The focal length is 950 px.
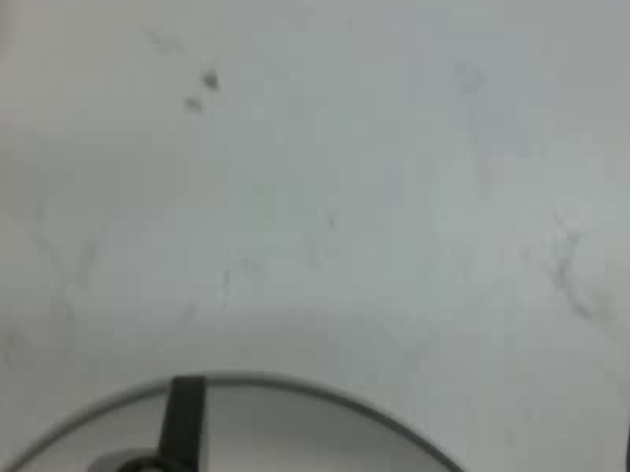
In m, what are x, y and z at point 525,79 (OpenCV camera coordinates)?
(0.079, -0.059, 0.366)

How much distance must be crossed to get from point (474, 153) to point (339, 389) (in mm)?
102

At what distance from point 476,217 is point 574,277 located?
39 mm

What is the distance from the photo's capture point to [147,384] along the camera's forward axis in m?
0.308

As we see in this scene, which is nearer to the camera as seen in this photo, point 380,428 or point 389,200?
point 380,428

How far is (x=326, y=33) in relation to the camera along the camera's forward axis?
14.59 inches

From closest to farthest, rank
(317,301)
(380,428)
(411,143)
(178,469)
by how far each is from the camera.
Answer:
(178,469)
(380,428)
(317,301)
(411,143)

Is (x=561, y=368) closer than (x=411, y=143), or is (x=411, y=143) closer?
(x=561, y=368)

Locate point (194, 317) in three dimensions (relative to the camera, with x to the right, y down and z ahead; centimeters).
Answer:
(-4.1, 2.8, 32.4)

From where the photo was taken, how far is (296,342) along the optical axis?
32.2cm

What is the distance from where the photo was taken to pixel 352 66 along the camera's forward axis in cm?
36.5

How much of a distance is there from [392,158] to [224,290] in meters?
0.080

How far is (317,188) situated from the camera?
345mm

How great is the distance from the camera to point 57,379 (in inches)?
12.31

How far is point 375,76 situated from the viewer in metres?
0.364

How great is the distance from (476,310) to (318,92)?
10.1 cm

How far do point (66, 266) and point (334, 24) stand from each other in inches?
5.50

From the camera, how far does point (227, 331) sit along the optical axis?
1.058ft

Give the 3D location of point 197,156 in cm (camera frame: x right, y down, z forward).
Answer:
(-4.3, -2.9, 34.7)

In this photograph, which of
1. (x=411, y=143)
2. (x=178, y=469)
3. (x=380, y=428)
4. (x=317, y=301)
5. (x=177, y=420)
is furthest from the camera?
(x=411, y=143)

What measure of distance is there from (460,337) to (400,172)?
6.4cm

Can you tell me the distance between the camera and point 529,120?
36.0cm

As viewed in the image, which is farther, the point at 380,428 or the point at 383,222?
the point at 383,222
